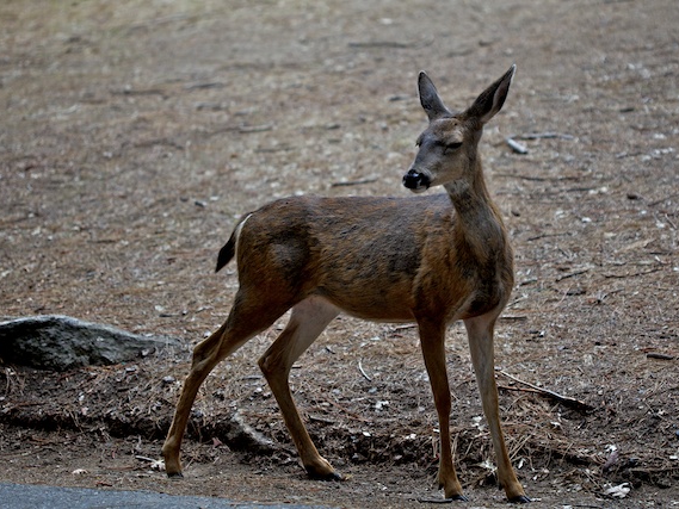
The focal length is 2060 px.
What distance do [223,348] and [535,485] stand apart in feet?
6.51

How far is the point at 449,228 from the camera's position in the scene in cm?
1135

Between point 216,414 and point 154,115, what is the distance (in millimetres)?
13921

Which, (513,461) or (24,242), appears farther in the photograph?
(24,242)

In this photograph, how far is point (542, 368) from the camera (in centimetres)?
1358

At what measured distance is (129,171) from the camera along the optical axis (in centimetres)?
2357

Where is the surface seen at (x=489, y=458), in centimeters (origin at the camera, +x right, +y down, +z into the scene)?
(88, 119, 1204)

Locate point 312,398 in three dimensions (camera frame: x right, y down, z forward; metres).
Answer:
(-0.18, 0.95, 13.62)

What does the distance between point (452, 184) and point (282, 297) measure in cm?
142

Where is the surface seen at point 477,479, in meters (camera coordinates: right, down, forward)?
(0.80, 1.30, 11.86)

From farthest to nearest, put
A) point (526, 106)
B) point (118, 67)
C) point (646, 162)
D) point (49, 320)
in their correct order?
point (118, 67), point (526, 106), point (646, 162), point (49, 320)

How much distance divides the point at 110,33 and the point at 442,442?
2429cm

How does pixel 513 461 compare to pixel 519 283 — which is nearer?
pixel 513 461

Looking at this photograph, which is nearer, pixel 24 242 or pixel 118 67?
pixel 24 242

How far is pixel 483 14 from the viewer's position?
105ft

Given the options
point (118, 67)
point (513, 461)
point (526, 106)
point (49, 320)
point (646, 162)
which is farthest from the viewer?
point (118, 67)

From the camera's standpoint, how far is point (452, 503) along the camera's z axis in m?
10.7

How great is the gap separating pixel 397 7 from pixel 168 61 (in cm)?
428

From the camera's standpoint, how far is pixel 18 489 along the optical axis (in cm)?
1062

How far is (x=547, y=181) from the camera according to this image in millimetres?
20120

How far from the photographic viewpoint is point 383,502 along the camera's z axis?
10.7 metres

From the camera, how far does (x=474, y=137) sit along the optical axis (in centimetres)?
1121

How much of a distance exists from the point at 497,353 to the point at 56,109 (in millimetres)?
15197
